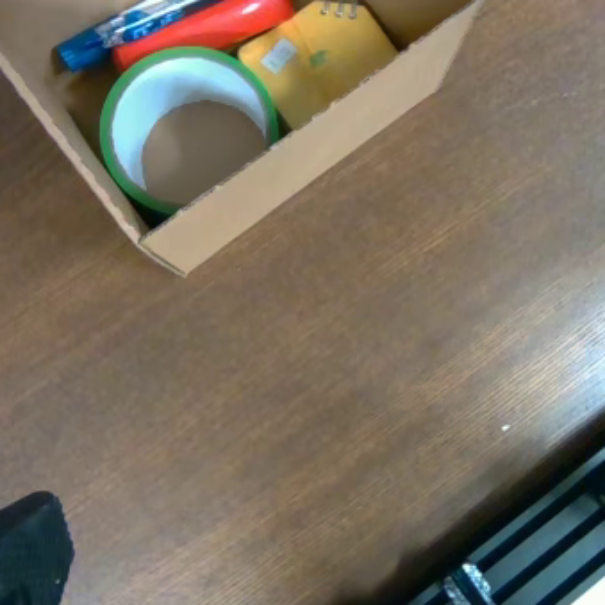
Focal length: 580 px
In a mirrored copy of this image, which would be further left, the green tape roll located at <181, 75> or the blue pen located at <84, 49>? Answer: The green tape roll.
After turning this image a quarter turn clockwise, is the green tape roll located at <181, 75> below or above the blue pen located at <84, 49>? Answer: Below.
